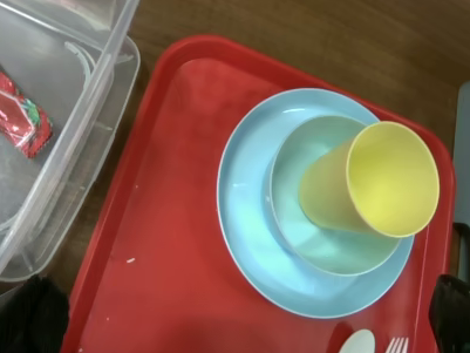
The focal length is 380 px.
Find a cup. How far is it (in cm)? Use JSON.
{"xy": [369, 184], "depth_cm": 26.1}
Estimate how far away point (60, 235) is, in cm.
25.4
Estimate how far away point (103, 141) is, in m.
0.274
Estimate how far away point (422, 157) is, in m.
0.259
